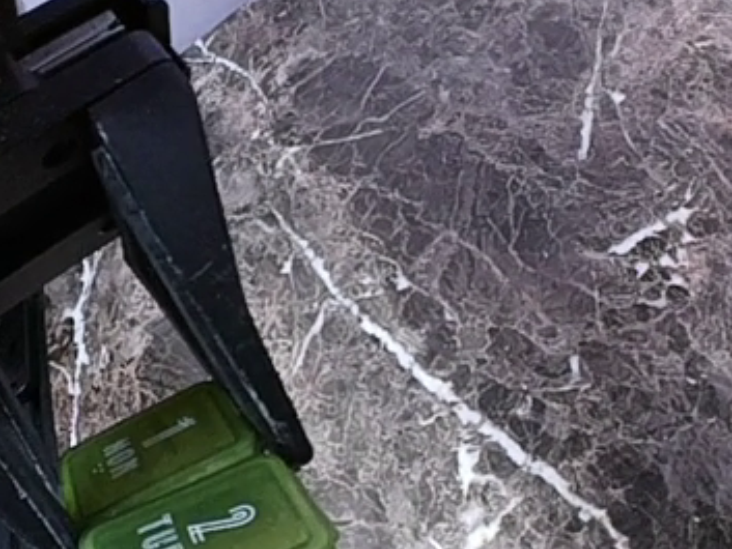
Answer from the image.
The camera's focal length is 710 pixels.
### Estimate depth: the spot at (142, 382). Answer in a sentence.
I'd say 37.2 cm.

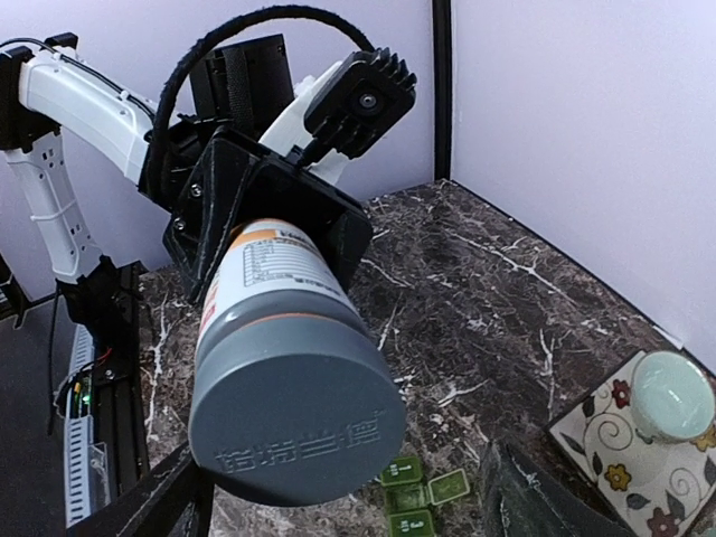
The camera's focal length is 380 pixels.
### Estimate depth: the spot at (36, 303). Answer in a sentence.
I'd say 61.9 cm.

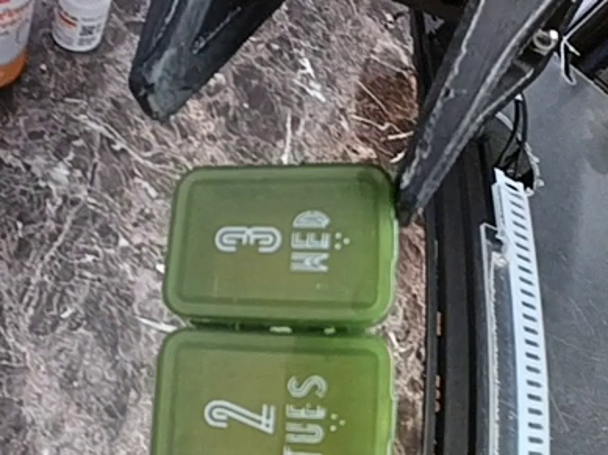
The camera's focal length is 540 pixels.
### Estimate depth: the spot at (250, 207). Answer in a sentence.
I'd say 9.2 cm.

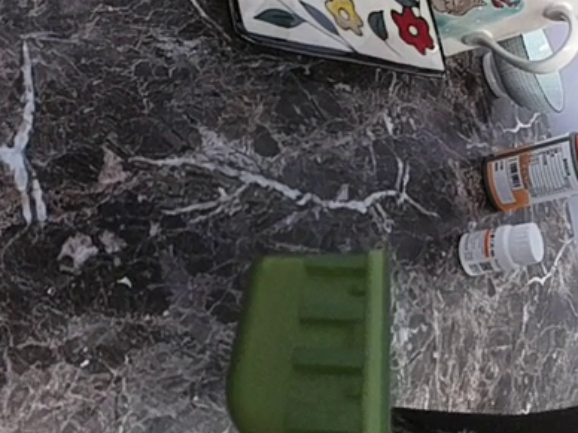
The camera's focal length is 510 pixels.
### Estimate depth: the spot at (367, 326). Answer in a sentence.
I'd say 7.4 cm.

